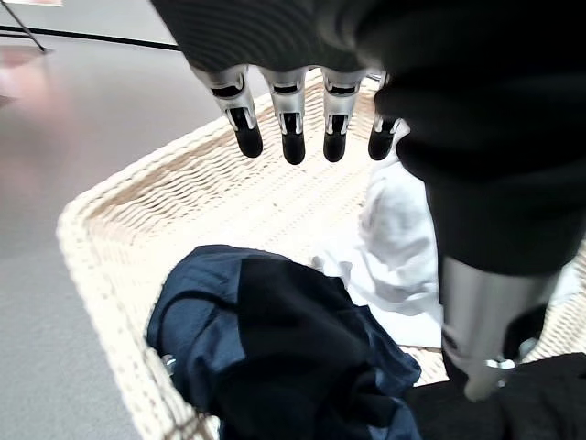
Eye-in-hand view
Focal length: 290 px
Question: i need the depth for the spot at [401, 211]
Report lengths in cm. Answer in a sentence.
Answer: The depth is 23.9 centimetres.

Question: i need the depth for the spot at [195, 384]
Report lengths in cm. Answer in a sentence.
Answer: The depth is 15.4 centimetres.

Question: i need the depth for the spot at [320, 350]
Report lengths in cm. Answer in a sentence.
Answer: The depth is 14.7 centimetres.

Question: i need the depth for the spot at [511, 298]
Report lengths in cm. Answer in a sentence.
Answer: The depth is 7.0 centimetres.

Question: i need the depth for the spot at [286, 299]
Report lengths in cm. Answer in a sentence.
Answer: The depth is 16.7 centimetres.

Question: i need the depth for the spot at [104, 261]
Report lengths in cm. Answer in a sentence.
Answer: The depth is 24.9 centimetres.

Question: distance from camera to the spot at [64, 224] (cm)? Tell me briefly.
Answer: Close to 24.9 centimetres.

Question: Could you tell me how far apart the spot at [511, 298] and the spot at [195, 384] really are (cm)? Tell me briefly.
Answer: 15.1 centimetres

